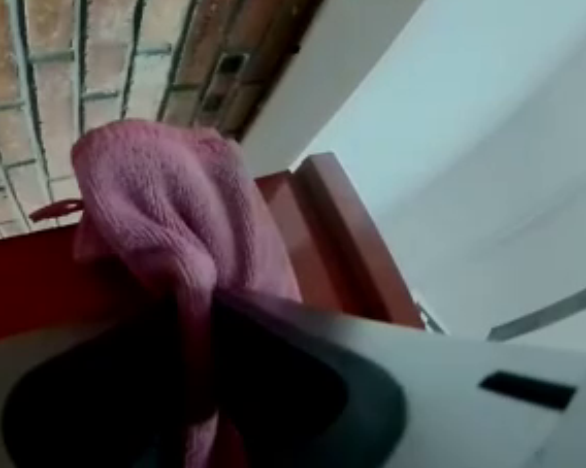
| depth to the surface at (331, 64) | 33 centimetres |
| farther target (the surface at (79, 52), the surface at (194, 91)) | the surface at (194, 91) |
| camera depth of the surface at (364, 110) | 38 centimetres |
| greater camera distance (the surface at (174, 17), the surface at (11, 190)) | the surface at (11, 190) |
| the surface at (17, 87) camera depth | 21 centimetres |
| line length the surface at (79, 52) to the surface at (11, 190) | 29 centimetres |
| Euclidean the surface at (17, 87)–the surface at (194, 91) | 24 centimetres |
